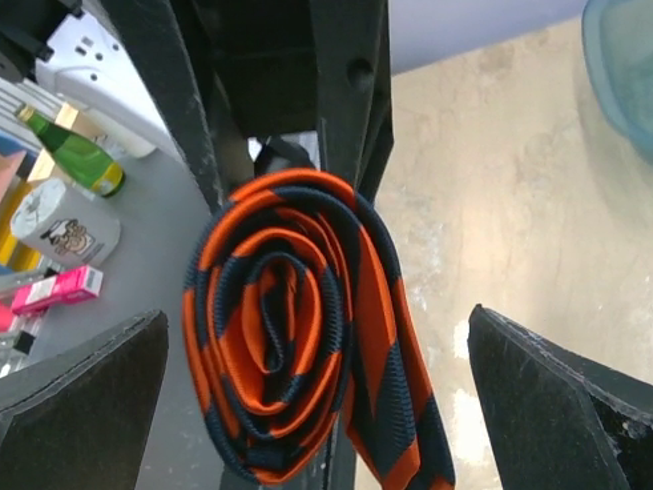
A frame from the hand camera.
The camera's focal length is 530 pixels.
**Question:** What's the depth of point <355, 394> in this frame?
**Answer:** Along the camera's viewing axis, point <355, 394> is 16.6 centimeters out.

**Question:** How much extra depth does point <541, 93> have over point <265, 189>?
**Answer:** In this image, point <541, 93> is behind point <265, 189> by roughly 43.3 centimeters.

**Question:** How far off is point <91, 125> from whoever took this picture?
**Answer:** The distance from the camera to point <91, 125> is 100.6 centimeters.

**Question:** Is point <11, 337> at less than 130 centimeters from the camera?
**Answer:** yes

